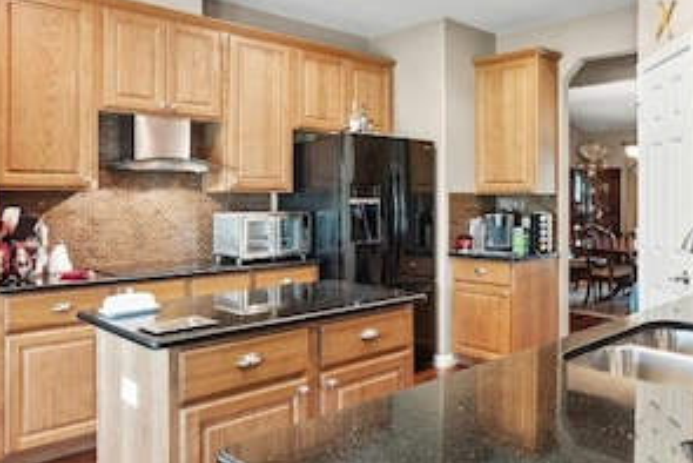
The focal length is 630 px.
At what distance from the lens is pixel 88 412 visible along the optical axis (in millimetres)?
3385

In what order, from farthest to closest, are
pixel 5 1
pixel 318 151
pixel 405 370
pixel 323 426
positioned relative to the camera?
pixel 318 151 > pixel 5 1 > pixel 405 370 > pixel 323 426

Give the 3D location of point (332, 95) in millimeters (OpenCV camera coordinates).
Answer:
(-70, -1030, 4704)

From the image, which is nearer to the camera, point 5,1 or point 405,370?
point 405,370

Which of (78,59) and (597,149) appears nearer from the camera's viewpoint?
(78,59)

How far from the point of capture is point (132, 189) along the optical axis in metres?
4.14

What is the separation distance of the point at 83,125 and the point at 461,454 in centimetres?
323

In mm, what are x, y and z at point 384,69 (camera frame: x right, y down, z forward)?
(337, -1324, 5024)

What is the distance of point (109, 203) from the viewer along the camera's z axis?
4042 mm

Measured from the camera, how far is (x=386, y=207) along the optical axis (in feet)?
14.7

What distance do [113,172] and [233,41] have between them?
1.11m

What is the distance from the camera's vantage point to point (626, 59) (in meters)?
5.59

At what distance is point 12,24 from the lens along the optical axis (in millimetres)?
3407

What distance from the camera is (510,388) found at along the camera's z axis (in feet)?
4.21

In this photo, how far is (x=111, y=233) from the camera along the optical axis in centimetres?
405

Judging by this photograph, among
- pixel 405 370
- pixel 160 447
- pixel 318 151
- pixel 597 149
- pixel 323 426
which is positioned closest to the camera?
pixel 323 426

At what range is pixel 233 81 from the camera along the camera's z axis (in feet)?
13.8

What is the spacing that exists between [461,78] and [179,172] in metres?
2.22

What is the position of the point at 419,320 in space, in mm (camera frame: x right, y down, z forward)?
(585, 661, 4743)

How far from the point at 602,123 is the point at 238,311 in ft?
27.3

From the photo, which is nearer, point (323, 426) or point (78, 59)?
point (323, 426)

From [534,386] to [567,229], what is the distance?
12.4 feet

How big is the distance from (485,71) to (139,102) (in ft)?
8.51
